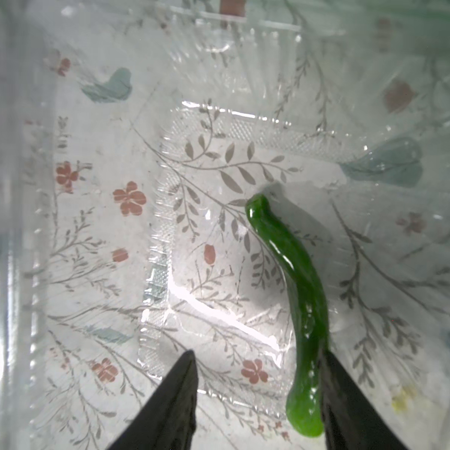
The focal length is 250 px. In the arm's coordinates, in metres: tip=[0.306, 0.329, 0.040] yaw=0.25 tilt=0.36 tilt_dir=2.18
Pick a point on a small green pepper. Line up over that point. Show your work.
Small green pepper: pixel (309, 420)
Where the gripper would land: (269, 321)
Gap right in the picture: about 0.020 m
Gap up in the picture: about -0.033 m
Picture right, in the arm's axes = (cos(yaw), sin(yaw)) = (cos(0.25), sin(0.25)) = (0.969, 0.247)
Picture up, in the arm's axes = (-sin(yaw), cos(yaw)) = (-0.247, 0.969)
Move = gap right * picture right + gap up * picture up = 0.020 * (0.969, 0.247) + (-0.033) * (-0.247, 0.969) = (0.028, -0.027) m
Goal = tip + move = (0.306, 0.329) + (0.028, -0.027) = (0.334, 0.302) m
Distance to move = sqrt(0.028^2 + (-0.027)^2) = 0.039 m
Lined up before the move (within 0.02 m)? 0.039 >= 0.02, so no
